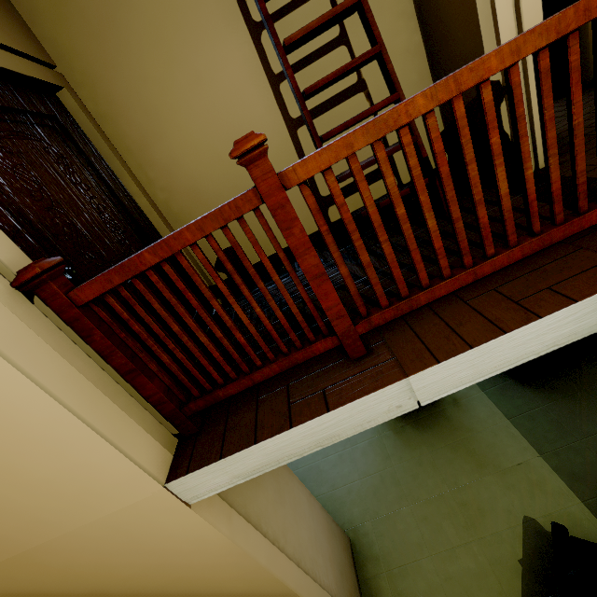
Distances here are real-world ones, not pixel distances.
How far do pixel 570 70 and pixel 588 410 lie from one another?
13.1ft

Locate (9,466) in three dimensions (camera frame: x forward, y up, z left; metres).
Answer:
(1.27, -0.72, 1.23)

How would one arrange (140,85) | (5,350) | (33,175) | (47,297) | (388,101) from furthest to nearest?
(140,85)
(388,101)
(33,175)
(47,297)
(5,350)

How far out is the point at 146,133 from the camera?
254 centimetres

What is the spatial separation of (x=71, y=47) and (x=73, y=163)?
0.96 m

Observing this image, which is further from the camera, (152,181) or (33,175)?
(152,181)

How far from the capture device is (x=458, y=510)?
10.8 feet

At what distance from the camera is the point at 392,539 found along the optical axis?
3346mm

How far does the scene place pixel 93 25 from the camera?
7.29ft

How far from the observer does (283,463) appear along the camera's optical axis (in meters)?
1.43

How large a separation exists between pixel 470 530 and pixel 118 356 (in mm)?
3792

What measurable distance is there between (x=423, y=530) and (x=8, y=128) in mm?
4923

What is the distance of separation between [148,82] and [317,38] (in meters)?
1.39

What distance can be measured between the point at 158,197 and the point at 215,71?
1149 millimetres

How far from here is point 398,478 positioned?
383 centimetres

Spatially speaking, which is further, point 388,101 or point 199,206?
point 199,206

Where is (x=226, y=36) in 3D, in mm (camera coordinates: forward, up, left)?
(2314, 2029, 561)

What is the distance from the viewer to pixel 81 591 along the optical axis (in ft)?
5.73

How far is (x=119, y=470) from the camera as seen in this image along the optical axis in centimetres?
134

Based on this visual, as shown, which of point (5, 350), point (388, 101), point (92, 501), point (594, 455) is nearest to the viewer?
point (5, 350)

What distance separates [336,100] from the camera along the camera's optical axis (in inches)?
101

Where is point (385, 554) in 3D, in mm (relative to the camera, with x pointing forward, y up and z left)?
(3266, -2801, -954)

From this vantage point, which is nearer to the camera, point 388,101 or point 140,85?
point 388,101
